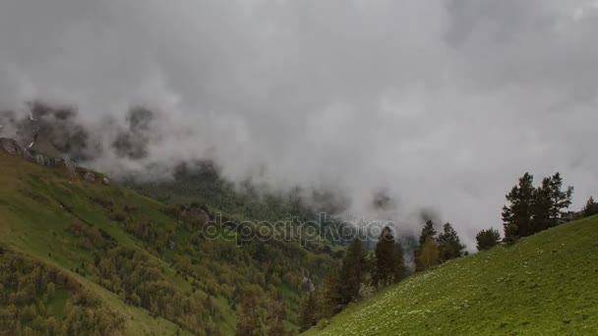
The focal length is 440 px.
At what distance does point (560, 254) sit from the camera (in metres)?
48.7

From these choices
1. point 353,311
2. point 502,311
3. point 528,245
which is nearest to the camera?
point 502,311

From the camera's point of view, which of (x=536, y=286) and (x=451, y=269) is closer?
(x=536, y=286)

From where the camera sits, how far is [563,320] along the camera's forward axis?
3134cm

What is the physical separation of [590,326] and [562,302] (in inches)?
286

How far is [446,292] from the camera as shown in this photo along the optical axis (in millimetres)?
52562

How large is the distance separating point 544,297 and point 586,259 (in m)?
9.74

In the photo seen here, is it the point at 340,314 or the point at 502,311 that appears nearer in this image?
the point at 502,311

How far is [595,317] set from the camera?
30.0 m

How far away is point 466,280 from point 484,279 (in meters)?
3.83

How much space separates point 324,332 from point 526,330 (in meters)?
34.6

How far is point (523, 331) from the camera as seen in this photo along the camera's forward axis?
3092 cm

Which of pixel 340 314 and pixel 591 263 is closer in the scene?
pixel 591 263

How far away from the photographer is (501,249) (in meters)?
67.4

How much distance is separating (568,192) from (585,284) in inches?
1917

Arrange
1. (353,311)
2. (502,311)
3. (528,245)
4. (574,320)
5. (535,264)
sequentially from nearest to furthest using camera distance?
(574,320) < (502,311) < (535,264) < (528,245) < (353,311)

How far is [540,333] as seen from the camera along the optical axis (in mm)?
29984

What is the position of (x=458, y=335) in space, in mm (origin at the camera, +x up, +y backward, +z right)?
(-13253, -34531, 12631)

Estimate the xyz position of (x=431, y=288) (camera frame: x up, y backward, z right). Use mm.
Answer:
(-16234, -58875, 17825)

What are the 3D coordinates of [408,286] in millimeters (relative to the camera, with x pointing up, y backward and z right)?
(-19173, -70688, 17741)

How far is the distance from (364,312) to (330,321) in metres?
15.7

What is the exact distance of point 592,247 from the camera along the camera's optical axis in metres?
46.6

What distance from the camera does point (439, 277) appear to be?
65125 millimetres
